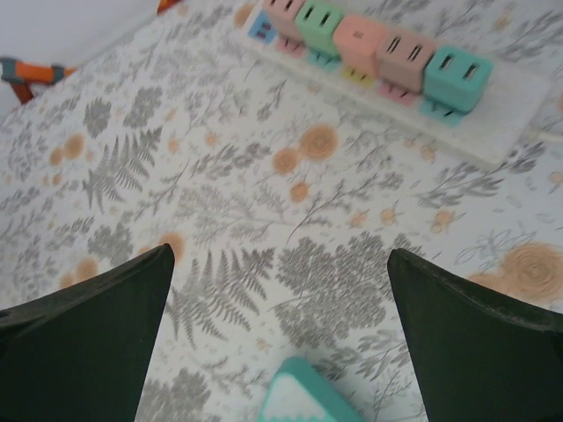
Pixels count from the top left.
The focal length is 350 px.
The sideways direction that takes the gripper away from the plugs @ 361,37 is left.
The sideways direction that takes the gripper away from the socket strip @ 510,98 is left.
